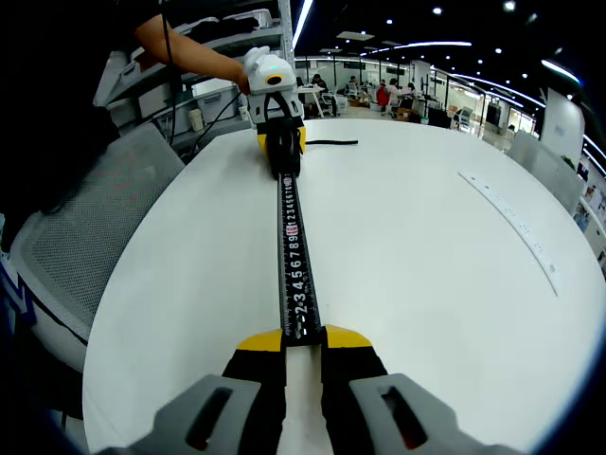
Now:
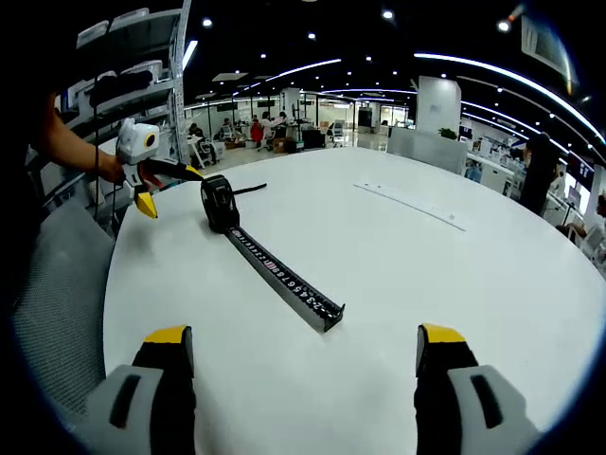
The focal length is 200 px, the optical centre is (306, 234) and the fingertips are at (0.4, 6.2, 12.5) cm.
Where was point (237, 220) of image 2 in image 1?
[296, 167]
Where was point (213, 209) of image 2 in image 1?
[273, 149]
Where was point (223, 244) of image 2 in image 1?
[272, 191]
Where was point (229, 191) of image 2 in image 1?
[292, 134]
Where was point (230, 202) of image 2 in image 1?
[291, 145]
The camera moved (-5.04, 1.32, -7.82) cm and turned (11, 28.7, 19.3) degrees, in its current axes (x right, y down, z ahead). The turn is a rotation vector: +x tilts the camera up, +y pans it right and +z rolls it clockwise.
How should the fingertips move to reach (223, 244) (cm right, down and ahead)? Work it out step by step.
Match in image 1: (272, 191)
Lens distortion: small
Corrected for the turn = (272, 191) rotated by (-11, -28.7, -19.3) degrees = (142, 261)
Shift in x = 142 - 223 = -81 px
Pixels from centre = 142 - 306 = -164 px
Depth = (focal length * move right - pixels from centre * move ahead) / shift = (200 * (-5.04) - (-164) * (-7.82)) / (-81) = (-1008 - 1282.48) / (-81) = -2290.48 / (-81) = 28.3 cm
Right of the camera: about -12.4 cm
Down from the camera: about 1.4 cm
From the fingertips = (right, down, depth) - fingertips = (-12.4, 1.4, 28.3) - (0.4, 6.2, 12.5) = (-12.8, -4.8, 15.8) cm
If I closed now, would that point be between the fingertips? no
